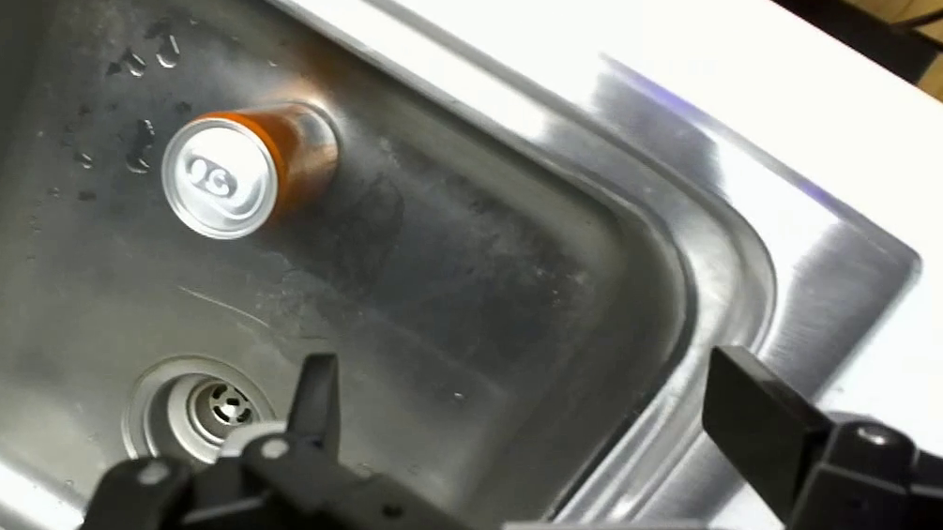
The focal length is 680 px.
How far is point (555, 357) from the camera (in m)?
0.395
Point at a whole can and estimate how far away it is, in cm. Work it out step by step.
Pixel: (299, 157)
Opposite edges: (244, 110), (258, 228)
Span in pixels = √((258 - 244)² + (228 - 110)²) = 119 px
Actual span ≈ 5.3 cm
Distance = focal length · actual span / span in pixels = 680 · 5.3 / 119 = 30.3 cm
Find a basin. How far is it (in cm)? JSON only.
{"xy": [445, 250], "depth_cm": 40.3}
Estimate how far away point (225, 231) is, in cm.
31.3
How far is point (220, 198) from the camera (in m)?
0.308
